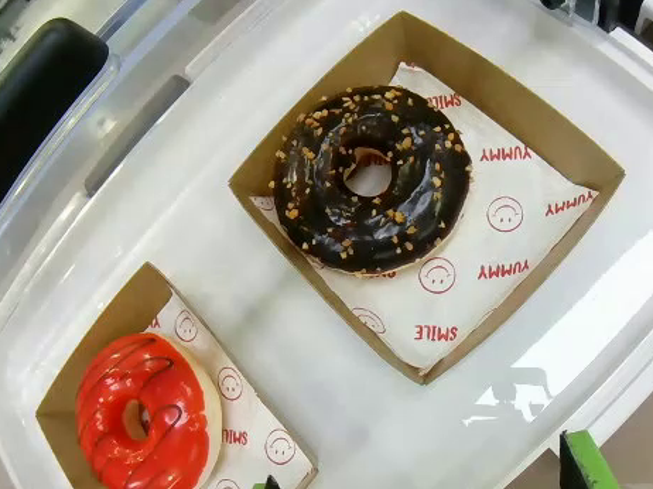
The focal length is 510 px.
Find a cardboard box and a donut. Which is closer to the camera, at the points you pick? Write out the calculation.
Cardboard box: pixel (407, 40), depth ≈ 25.0 cm
Donut: pixel (355, 233), depth ≈ 22.4 cm
Comparison: 22.4 < 25.0
Closer: donut
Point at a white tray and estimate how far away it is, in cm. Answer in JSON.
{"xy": [414, 457], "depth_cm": 23.4}
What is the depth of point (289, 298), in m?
0.259
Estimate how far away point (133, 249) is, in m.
0.286
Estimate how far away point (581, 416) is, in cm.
20.4
